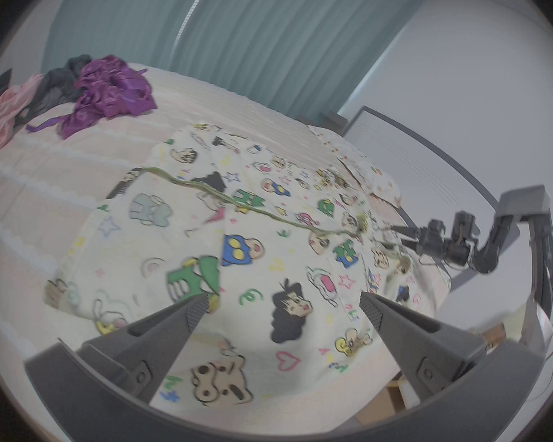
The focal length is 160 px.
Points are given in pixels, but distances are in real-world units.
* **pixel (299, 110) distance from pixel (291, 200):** 1.59 meters
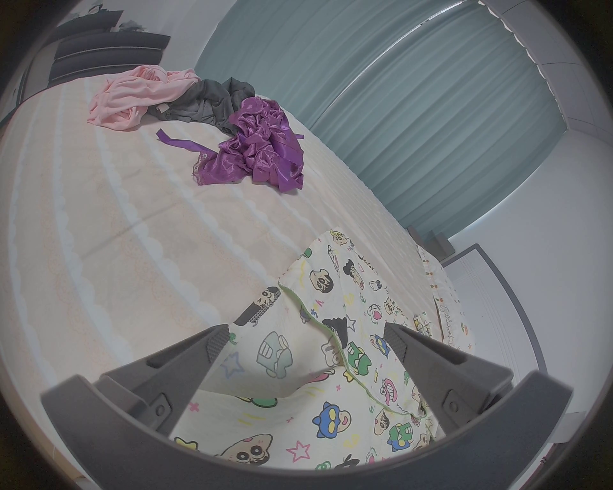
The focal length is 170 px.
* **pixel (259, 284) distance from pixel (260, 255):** 0.04 meters
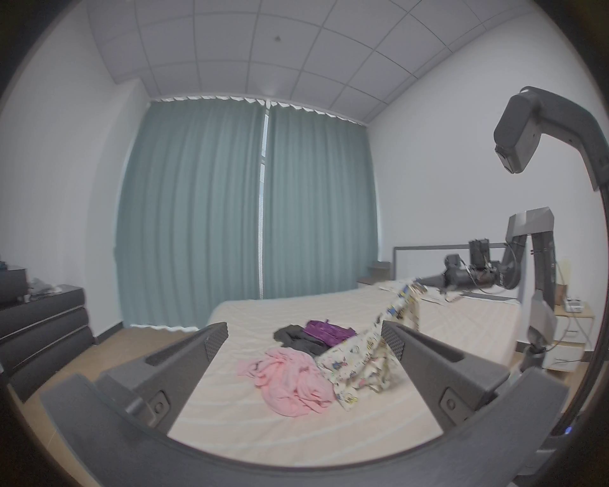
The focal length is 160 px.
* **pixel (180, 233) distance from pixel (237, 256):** 0.65 meters
